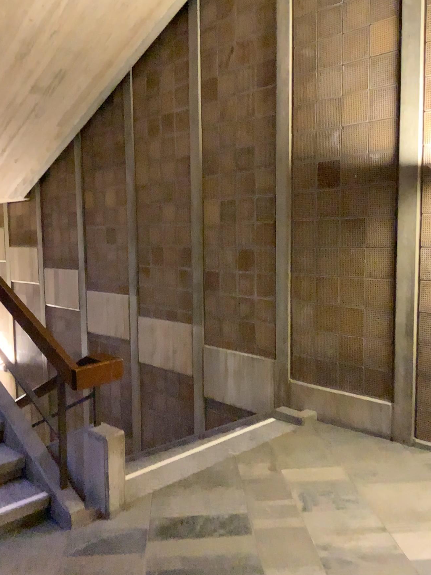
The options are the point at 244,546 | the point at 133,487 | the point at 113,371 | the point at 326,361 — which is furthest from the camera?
the point at 326,361

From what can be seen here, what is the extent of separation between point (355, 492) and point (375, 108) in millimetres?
2897

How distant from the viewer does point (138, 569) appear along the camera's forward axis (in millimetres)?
2670

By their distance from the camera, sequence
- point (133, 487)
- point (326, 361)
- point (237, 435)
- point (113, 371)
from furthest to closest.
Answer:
point (326, 361) → point (237, 435) → point (133, 487) → point (113, 371)

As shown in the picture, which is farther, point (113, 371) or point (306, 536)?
point (113, 371)

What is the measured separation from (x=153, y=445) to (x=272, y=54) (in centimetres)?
384

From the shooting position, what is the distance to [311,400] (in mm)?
4899

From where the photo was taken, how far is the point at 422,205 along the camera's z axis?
4.03m

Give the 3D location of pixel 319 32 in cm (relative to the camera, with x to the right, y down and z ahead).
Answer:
(90, -221, 453)

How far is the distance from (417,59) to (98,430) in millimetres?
3479

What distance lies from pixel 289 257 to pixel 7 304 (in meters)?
2.61

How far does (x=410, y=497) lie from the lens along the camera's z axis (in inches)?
132

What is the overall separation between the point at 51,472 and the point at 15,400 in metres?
0.54

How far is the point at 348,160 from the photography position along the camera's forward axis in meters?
4.44

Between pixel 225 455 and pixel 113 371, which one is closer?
pixel 113 371

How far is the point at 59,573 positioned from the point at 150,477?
3.32ft

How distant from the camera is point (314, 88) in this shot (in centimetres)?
461

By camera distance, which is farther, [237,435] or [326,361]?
[326,361]

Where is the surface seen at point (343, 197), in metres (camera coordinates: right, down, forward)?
(1.10, -0.77, 4.50)

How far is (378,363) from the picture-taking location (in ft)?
14.4

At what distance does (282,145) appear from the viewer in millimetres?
4867

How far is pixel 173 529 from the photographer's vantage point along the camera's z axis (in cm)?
303

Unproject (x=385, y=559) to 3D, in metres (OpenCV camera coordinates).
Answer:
(0.88, 1.40, 2.72)
